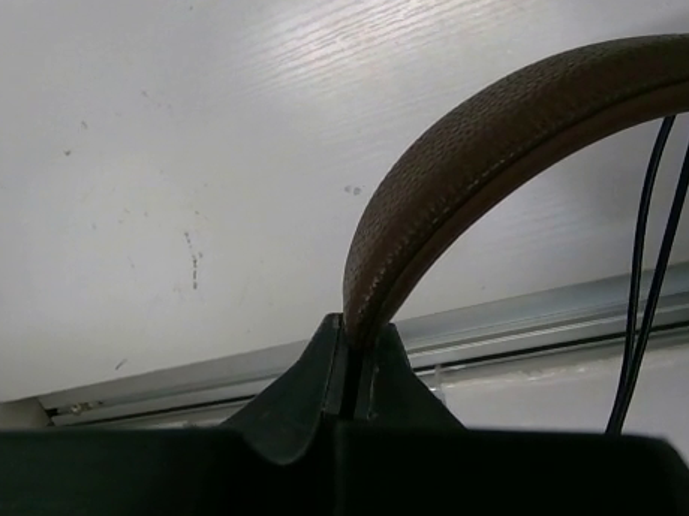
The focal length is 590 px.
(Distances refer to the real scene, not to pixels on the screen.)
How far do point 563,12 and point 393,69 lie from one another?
8.3 centimetres

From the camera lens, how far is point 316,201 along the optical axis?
0.33 metres

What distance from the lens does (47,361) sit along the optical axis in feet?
1.56

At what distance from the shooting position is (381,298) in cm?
11.3

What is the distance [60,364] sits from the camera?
472 mm

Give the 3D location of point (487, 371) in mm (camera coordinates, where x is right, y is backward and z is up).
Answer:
(84, -338, -66)

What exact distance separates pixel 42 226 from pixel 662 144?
0.39 m

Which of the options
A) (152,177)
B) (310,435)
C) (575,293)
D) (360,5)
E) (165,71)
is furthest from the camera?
(152,177)

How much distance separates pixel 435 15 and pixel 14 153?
290 millimetres

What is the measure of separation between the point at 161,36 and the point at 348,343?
266 mm

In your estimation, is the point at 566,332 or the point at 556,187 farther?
the point at 566,332

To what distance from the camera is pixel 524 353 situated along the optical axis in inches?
12.97

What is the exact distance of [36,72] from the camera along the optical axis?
1.196ft

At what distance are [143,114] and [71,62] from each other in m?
0.05

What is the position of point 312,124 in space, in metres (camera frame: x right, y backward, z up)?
(-0.017, -0.316, 0.071)

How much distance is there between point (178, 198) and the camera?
1.202 feet

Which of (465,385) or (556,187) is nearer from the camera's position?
(556,187)

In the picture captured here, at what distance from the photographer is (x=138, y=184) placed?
0.37m

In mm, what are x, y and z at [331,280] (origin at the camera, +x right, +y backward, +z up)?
(-7, -352, -13)

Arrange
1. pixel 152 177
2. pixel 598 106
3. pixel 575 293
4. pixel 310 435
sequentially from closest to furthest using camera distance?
1. pixel 310 435
2. pixel 598 106
3. pixel 575 293
4. pixel 152 177

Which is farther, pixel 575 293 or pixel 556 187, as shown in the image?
pixel 575 293

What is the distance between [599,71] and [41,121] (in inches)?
14.38

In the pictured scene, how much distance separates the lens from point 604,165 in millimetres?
271
